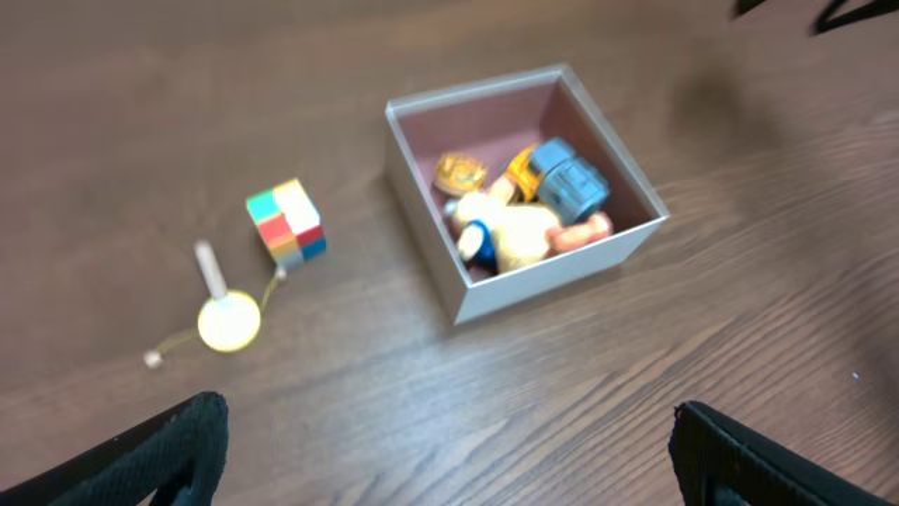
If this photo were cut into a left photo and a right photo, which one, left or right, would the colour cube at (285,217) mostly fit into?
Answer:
left
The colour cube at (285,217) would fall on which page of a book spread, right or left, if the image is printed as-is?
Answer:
left
